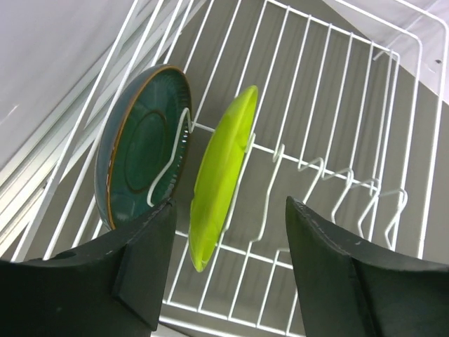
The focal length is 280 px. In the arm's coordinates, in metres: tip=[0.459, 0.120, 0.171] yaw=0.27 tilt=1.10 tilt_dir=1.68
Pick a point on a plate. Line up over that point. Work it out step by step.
Plate: pixel (137, 138)
Going straight down, the gripper lands at: (192, 214)
Error right in the picture ≈ -0.054 m
Error up in the picture ≈ 0.050 m
Picture right, in the arm's axes = (cos(yaw), sin(yaw)) = (cos(0.27), sin(0.27)) = (0.964, 0.267)
Picture up, in the arm's axes = (-sin(yaw), cos(yaw)) = (-0.267, 0.964)
Move = error right × picture right + error up × picture up = -0.054 × (0.964, 0.267) + 0.050 × (-0.267, 0.964) = (-0.065, 0.034) m
New position = tip + move = (0.459, 0.120) + (-0.065, 0.034) = (0.394, 0.154) m
Length of the move = √((-0.065)² + 0.034²) = 0.073 m
Lined up to begin with (within 0.02 m)? 0.073 ≥ 0.02, so no
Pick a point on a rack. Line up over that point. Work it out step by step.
Rack: pixel (348, 185)
Going straight down, the gripper lands at: (192, 214)
Error right in the picture ≈ 0.183 m
Error up in the picture ≈ 0.034 m
Picture right, in the arm's axes = (cos(yaw), sin(yaw)) = (cos(0.27), sin(0.27)) = (0.964, 0.267)
Picture up, in the arm's axes = (-sin(yaw), cos(yaw)) = (-0.267, 0.964)
Move = error right × picture right + error up × picture up = 0.183 × (0.964, 0.267) + 0.034 × (-0.267, 0.964) = (0.167, 0.082) m
New position = tip + move = (0.459, 0.120) + (0.167, 0.082) = (0.626, 0.202) m
Length of the move = √(0.167² + 0.082²) = 0.186 m
Lined up to begin with (within 0.02 m)? 0.186 ≥ 0.02, so no
